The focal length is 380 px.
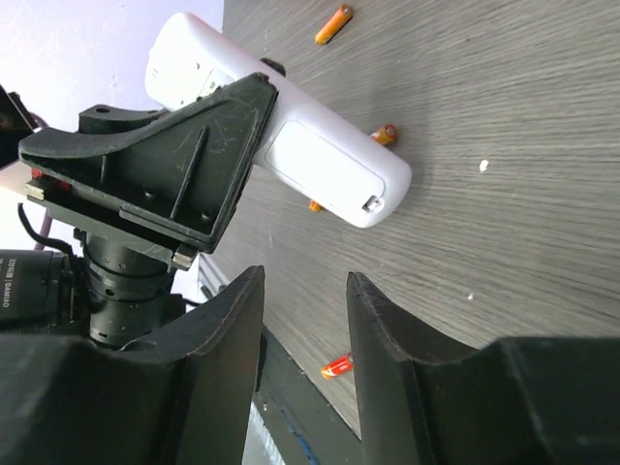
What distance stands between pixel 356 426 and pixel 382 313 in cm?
20.2

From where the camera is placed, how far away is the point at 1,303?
20.9cm

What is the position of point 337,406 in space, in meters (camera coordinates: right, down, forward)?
(0.020, 0.132, 0.287)

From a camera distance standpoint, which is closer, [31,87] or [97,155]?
[97,155]

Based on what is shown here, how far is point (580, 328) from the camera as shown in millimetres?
136

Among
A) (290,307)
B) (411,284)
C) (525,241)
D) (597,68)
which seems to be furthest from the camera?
(290,307)

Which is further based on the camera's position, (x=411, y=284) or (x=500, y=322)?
(x=411, y=284)

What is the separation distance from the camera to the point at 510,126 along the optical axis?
16.2 cm

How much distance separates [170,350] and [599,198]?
145 mm

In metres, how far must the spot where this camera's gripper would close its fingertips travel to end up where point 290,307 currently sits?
0.227

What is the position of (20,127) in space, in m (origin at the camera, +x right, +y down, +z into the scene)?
(-0.164, -0.059, 0.212)

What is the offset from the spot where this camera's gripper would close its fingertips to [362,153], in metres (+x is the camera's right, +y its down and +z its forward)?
(0.028, -0.057, 0.038)

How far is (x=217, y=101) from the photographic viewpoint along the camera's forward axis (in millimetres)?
167

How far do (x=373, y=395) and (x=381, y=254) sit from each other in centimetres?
16.1

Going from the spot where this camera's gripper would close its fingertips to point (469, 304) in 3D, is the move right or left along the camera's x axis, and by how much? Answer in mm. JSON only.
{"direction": "right", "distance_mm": 78}

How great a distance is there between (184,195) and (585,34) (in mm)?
176

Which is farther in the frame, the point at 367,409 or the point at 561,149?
the point at 561,149

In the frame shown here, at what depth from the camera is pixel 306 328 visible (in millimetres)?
337

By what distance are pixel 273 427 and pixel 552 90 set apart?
38.0cm

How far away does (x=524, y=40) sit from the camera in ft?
0.516

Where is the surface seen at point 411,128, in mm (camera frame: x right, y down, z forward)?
(58, -60, 219)

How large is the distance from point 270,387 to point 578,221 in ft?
1.143

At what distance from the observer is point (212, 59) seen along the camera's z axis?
0.554 feet

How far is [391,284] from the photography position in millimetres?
232

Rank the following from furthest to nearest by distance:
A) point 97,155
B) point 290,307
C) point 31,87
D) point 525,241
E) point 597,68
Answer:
1. point 31,87
2. point 290,307
3. point 97,155
4. point 525,241
5. point 597,68

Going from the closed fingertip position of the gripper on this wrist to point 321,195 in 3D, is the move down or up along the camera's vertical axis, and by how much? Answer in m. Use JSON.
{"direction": "up", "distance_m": 0.037}

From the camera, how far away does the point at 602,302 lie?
130 mm
